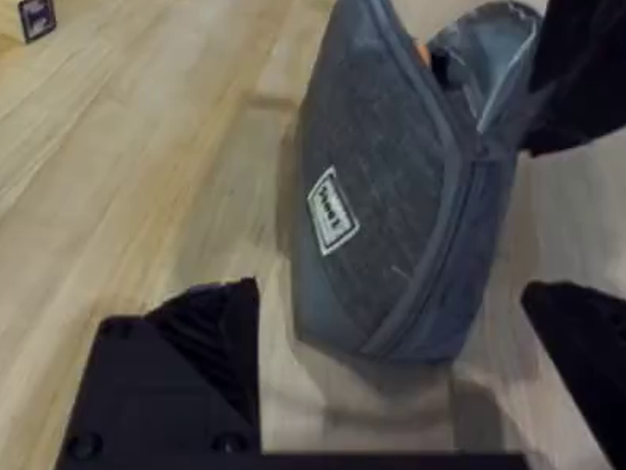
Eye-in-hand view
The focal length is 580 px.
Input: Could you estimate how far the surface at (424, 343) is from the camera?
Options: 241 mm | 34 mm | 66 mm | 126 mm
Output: 241 mm
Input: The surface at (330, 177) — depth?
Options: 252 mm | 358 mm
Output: 252 mm
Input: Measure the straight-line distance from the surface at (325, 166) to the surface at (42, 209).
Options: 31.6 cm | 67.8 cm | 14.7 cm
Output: 14.7 cm
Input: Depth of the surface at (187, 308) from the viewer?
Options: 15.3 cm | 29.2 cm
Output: 15.3 cm
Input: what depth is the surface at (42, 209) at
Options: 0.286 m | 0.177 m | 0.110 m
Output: 0.286 m
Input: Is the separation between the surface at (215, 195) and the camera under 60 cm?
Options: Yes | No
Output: Yes
